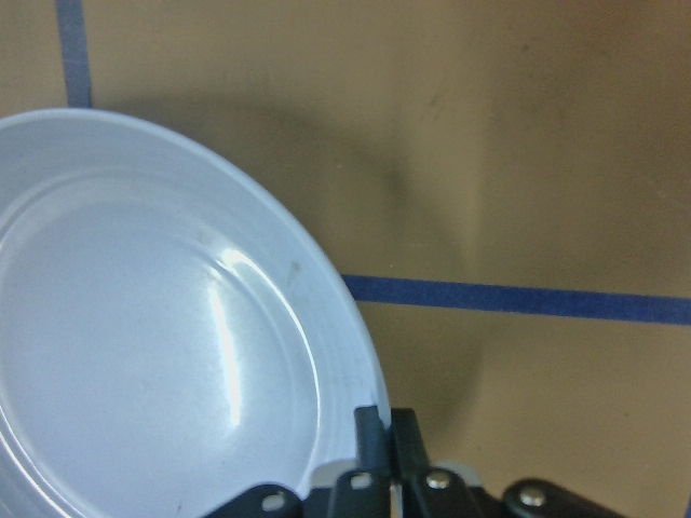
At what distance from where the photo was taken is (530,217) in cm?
17.0

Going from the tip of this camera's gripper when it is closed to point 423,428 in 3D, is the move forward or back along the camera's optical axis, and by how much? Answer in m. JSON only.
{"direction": "forward", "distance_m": 0.038}

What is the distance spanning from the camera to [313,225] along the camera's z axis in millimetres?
180

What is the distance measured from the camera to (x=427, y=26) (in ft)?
0.52

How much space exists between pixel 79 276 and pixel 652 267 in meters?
0.21

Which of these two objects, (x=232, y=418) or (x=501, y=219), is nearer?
(x=501, y=219)

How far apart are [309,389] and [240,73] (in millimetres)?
114

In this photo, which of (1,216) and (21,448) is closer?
(1,216)

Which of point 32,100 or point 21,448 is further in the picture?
point 21,448

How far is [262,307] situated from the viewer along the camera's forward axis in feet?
0.60

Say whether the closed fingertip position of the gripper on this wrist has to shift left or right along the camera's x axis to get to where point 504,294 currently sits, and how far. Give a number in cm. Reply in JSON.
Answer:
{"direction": "right", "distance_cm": 4.4}

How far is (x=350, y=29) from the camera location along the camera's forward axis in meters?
0.16

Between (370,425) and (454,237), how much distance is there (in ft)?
0.23

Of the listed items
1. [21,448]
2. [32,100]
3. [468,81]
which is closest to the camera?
[468,81]

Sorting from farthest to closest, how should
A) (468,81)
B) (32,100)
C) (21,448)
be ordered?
(21,448), (32,100), (468,81)

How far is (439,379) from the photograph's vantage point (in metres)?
0.19

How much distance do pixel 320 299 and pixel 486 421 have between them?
3.26 inches

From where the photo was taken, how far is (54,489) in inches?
8.37

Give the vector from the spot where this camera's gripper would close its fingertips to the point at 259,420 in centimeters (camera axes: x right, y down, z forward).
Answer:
(-4.6, 0.4, 3.3)

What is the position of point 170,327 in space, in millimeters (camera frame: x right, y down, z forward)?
(-68, 26, 191)

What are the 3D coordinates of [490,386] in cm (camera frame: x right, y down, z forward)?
(5.4, 4.8, 18.9)

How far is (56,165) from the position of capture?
17.3cm

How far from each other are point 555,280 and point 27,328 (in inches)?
8.04

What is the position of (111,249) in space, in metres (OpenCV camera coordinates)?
(-0.088, -0.003, 0.186)

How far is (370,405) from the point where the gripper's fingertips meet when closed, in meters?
0.01

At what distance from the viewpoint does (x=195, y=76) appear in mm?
172

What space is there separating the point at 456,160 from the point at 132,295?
12.9cm
